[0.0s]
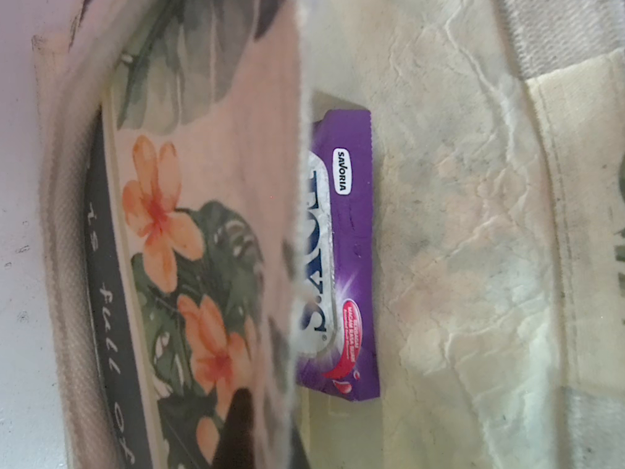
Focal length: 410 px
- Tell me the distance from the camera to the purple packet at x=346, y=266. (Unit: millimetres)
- 210 mm
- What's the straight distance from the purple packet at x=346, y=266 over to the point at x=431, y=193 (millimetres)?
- 52 mm
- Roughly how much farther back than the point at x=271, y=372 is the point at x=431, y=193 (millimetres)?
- 132 mm
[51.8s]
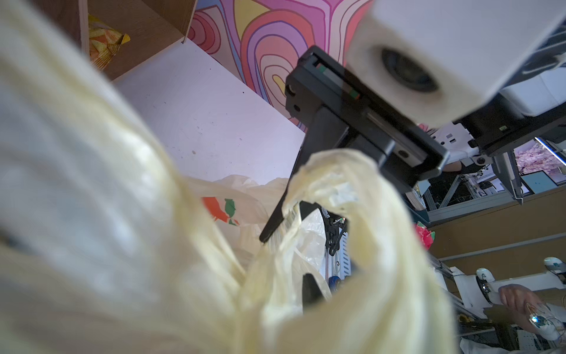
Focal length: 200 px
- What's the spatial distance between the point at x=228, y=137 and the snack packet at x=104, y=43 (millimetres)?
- 252 mm
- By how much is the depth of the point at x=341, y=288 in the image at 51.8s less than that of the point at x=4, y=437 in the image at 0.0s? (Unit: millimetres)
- 158 mm
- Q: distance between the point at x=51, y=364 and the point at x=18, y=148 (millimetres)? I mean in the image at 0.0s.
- 131 mm
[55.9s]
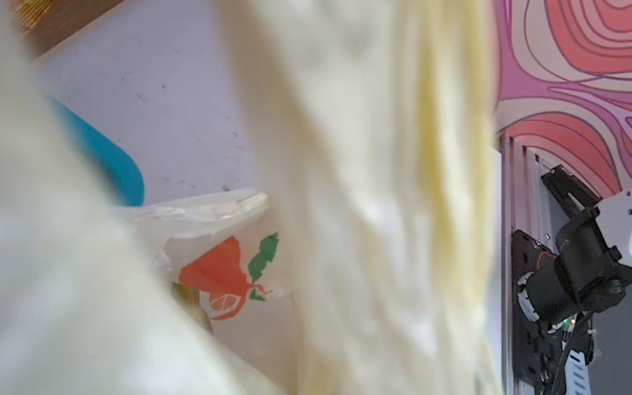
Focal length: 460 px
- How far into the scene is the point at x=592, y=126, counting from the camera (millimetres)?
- 669 mm
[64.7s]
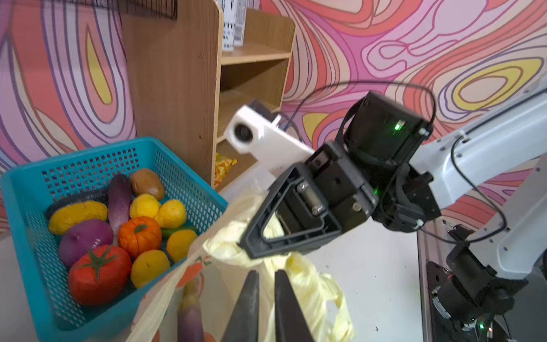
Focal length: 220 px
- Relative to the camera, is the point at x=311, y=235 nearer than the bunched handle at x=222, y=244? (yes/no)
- no
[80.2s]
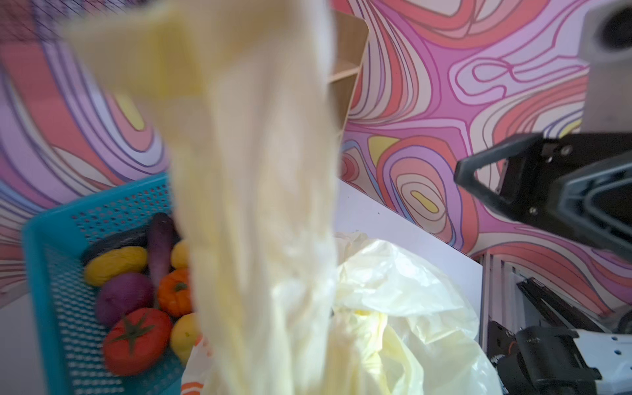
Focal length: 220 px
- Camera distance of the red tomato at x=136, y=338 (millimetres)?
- 304 mm
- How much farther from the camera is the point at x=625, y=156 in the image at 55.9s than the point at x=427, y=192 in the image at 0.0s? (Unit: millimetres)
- 474 mm
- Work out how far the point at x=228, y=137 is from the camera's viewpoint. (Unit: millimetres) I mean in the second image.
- 469 mm
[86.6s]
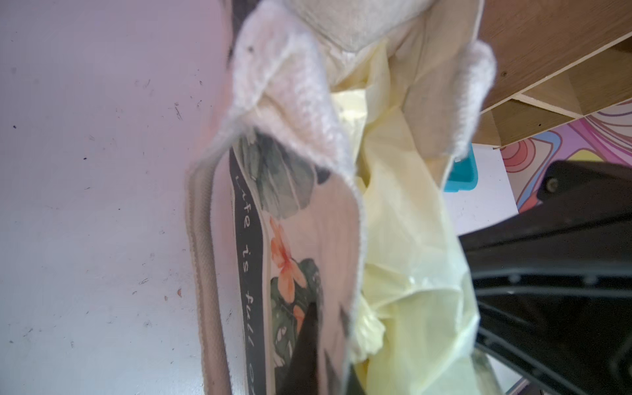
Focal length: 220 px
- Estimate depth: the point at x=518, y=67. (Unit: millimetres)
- 330 mm
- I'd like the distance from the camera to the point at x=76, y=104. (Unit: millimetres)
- 232 mm
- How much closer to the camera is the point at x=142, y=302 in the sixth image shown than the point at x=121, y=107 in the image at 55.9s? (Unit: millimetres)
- 228 mm
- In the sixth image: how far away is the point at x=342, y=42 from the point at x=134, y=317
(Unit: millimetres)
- 286 mm
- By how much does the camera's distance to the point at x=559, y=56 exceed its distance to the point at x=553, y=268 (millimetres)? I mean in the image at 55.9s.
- 164 mm
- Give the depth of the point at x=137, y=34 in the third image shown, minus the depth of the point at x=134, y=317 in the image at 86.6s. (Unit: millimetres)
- 287 mm
